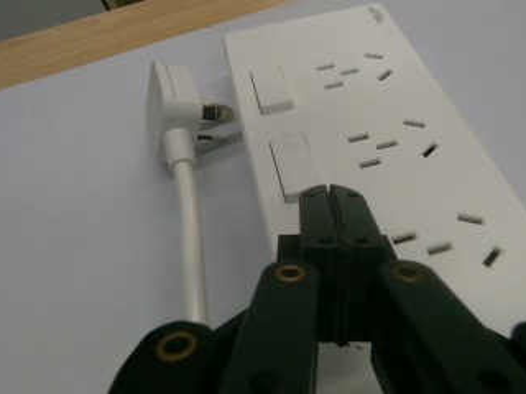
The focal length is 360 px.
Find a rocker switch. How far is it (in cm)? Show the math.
Location: (296, 168)
Opposite edges: (279, 173), (312, 158)
Size in the image = sqrt((312 - 279)^2 + (173 - 158)^2) = 36 px
Actual size ≈ 1.4 cm
Distance from the camera = focal length * actual size / size in the image = 360 * 1.4 / 36 = 14.0 cm
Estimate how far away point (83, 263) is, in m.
0.146
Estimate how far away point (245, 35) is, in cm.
18.2
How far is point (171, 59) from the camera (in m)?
0.215
